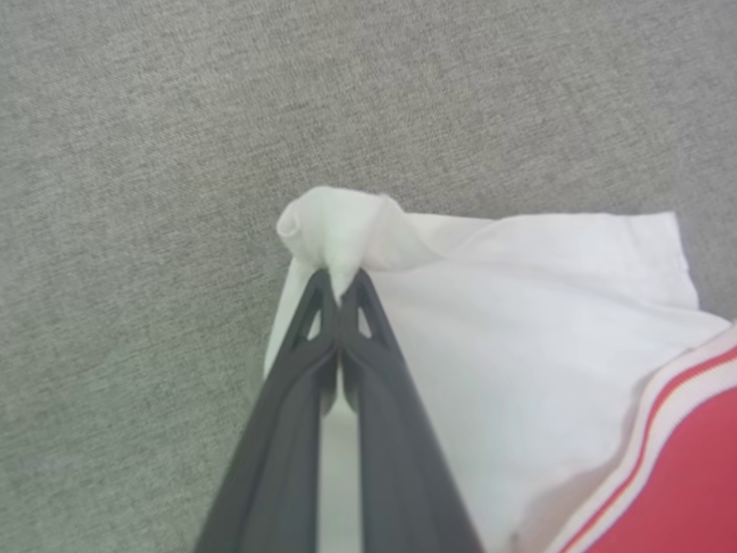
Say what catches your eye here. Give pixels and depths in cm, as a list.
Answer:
- garment [546, 343]: 14.0 cm

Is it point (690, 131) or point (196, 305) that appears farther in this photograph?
point (690, 131)

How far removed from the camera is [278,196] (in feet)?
0.443

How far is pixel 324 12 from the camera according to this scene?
0.142 metres

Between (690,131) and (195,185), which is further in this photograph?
(690,131)

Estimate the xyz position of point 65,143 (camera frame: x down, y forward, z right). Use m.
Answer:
(-0.041, 0.129, -0.094)

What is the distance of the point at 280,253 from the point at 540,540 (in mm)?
116

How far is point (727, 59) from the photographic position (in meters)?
0.159

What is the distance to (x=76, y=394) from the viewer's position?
0.409ft

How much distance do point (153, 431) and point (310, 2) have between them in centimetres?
14.6

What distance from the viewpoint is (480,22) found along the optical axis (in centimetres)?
14.8

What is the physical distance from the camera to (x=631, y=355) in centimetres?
14.6

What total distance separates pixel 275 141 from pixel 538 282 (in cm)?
9.5

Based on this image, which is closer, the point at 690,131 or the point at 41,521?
the point at 41,521

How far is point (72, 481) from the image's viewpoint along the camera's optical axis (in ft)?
0.404

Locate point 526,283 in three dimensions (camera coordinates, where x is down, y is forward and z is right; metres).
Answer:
(0.002, 0.140, 0.050)

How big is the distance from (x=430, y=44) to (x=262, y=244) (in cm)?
8.9

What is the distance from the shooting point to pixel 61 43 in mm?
132
